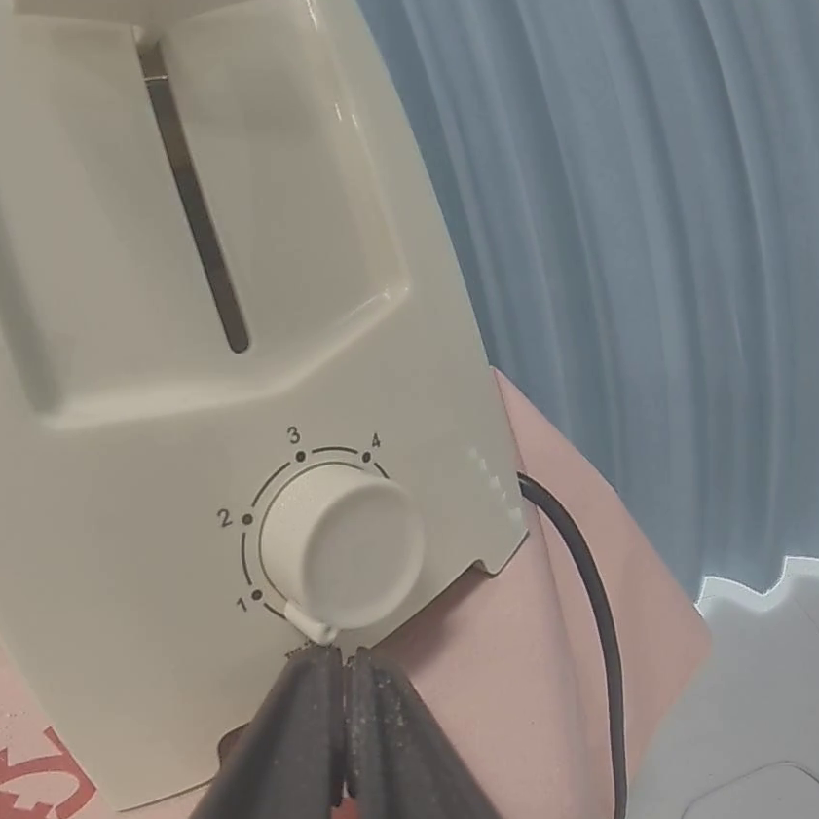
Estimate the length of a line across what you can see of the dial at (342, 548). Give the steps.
Real size ~ 3.1 cm
Edge pixels: (260, 565), (423, 532)
Size in pixels = sqrt((423 - 260)**2 + (565 - 532)**2) = 166 px
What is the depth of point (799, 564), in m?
0.84
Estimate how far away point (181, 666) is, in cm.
8.2
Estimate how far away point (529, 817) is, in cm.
6.7
